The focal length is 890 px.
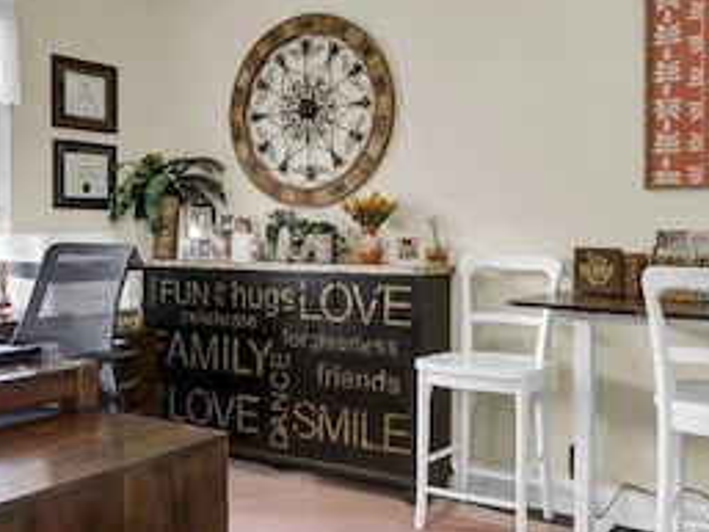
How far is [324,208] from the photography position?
13.6 feet

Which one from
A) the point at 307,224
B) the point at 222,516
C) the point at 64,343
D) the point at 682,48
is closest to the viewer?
the point at 222,516

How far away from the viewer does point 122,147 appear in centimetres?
450

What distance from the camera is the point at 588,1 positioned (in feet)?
11.5

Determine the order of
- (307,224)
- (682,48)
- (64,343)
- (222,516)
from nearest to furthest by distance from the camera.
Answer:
1. (222,516)
2. (64,343)
3. (682,48)
4. (307,224)

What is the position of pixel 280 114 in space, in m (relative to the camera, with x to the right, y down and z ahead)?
(-0.37, -0.74, 4.25)

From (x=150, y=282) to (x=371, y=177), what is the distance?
1162 mm

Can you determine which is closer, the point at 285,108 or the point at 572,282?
the point at 572,282

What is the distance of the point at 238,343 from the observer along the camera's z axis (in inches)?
156

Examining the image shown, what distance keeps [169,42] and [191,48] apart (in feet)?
0.52

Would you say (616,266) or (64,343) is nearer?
(64,343)

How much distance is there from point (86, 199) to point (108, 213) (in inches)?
6.9

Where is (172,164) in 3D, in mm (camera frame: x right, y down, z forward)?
(-924, -518, 4378)

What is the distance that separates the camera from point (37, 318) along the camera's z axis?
2.66 meters

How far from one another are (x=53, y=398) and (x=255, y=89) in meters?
2.56

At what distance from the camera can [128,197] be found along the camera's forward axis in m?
4.39

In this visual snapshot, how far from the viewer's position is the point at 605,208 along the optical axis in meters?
3.51

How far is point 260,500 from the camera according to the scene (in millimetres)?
3576

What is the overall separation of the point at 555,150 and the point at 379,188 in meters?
0.81

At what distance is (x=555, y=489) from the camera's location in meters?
3.63

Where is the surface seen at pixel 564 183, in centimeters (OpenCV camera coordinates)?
(82, -33, 359)

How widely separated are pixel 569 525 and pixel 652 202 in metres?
1.25
